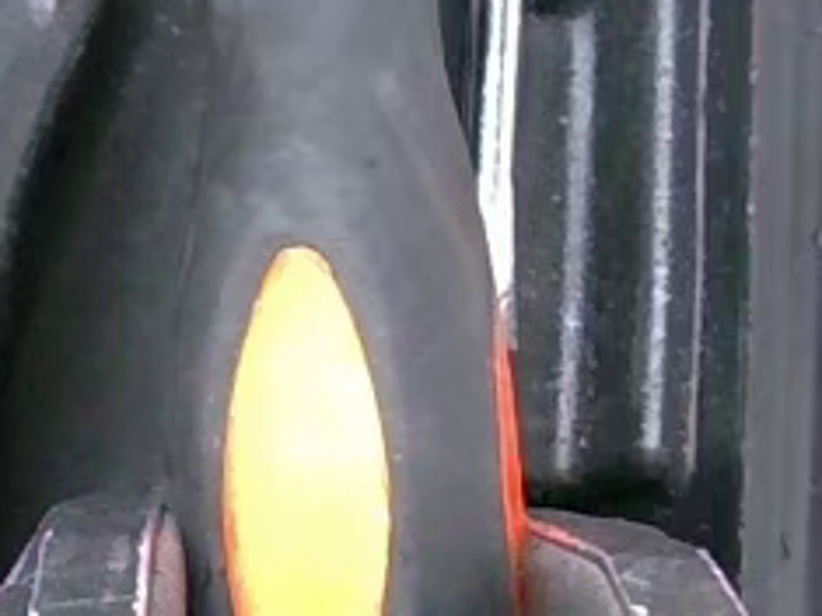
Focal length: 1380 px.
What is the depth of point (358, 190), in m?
0.089
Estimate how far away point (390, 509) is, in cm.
8.5
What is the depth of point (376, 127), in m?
0.090
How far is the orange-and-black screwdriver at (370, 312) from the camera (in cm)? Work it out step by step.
Actual size ≈ 2.0 cm
Edge pixels: (182, 325), (489, 304)
Apparent size = sqrt((489 - 182)^2 + (325 - 304)^2) = 308 px
Distance = focal length * actual size / apparent size = 1380 * 2.0 / 308 = 9.0 cm
